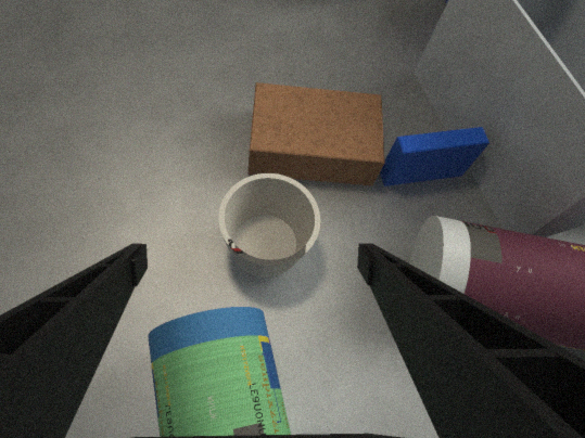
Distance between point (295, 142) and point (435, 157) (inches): 4 inches
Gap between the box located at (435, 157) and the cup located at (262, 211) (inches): 3 inches
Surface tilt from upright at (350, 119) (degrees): 90°
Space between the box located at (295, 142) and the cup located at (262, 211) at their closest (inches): 1 inch
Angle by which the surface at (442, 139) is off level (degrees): 0°
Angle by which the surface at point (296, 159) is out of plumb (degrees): 1°
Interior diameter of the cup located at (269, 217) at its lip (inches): 2 inches
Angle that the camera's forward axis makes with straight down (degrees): 26°
